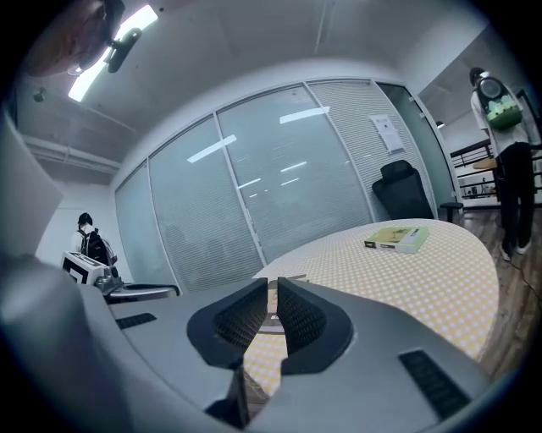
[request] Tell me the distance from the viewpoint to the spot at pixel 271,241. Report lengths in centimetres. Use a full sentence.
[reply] The distance between the lens and the spot at pixel 271,241 is 110.6 cm.
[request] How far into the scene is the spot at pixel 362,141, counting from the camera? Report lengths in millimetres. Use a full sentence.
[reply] Relative to the camera, the spot at pixel 362,141 sits at a depth of 1026 mm.
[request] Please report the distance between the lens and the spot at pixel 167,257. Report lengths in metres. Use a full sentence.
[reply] In this image, the depth of the spot at pixel 167,257 is roughly 1.190 m.
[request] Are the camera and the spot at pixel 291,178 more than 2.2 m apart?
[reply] No.
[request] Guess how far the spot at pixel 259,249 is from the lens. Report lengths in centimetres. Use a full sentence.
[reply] From where the picture was taken, the spot at pixel 259,249 is about 110.7 cm away.
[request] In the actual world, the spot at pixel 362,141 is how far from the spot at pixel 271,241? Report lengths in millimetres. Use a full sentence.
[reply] The Euclidean distance from the spot at pixel 362,141 to the spot at pixel 271,241 measures 1335 mm.
